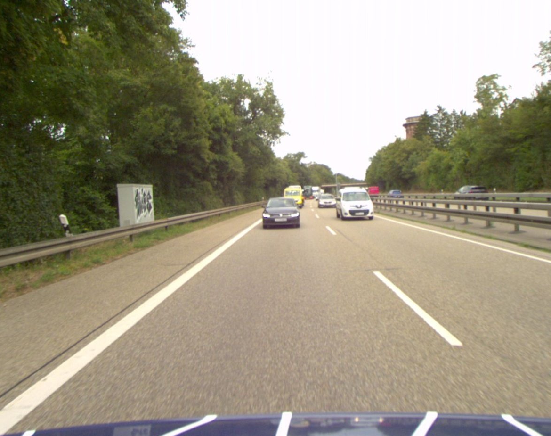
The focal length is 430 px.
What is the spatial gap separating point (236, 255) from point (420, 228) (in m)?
9.36

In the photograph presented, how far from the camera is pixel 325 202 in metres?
47.0

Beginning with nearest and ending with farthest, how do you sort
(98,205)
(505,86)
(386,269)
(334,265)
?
(386,269) → (334,265) → (98,205) → (505,86)

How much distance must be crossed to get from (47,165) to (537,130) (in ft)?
159

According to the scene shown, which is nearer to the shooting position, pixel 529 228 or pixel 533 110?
pixel 529 228

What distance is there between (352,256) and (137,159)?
15037mm

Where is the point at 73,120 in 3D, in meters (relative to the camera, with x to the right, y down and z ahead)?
(-6.11, -2.97, 13.07)

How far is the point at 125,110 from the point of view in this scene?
23088 millimetres

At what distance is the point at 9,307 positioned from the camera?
7.18m

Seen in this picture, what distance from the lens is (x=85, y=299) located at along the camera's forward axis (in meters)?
7.52

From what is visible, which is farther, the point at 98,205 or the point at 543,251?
the point at 98,205

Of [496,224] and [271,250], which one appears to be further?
[496,224]

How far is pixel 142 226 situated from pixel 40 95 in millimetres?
5824

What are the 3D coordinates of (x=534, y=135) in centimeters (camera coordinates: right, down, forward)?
(2934, -934, 4725)

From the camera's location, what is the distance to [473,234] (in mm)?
14662

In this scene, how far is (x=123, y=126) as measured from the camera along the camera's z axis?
25.1 m

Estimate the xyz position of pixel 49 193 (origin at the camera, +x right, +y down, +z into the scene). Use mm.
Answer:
(-6378, -699, 12303)

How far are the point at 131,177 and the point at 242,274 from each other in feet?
51.7

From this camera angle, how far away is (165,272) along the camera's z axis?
9.90 m

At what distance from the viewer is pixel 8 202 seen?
1163 centimetres

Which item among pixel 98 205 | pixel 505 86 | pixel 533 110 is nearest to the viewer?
pixel 98 205

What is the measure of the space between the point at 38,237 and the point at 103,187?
12173 millimetres

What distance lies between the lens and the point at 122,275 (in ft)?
31.6
